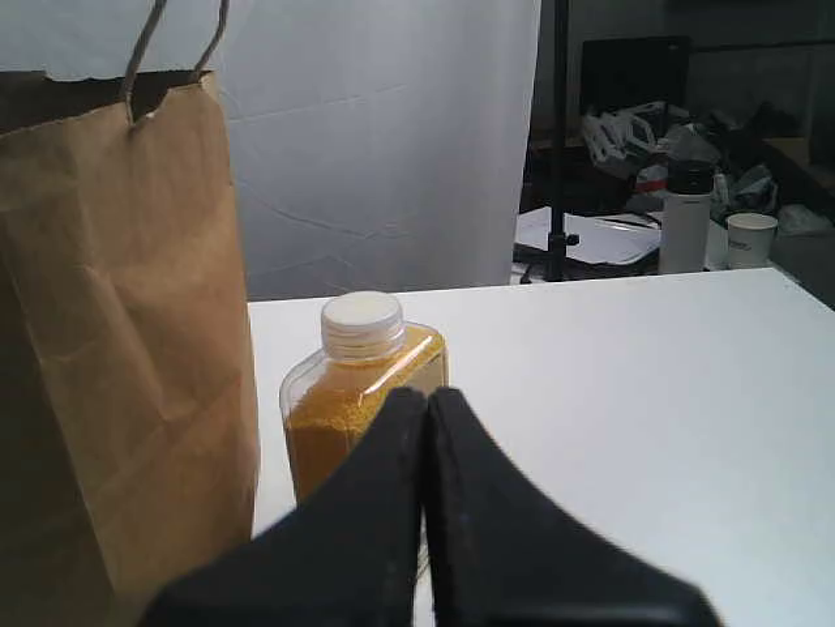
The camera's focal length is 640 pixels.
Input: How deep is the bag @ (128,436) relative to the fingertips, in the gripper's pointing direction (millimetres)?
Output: 112mm
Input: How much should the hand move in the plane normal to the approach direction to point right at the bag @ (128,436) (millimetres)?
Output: left 110mm, then down 66mm
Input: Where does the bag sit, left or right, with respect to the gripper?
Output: left
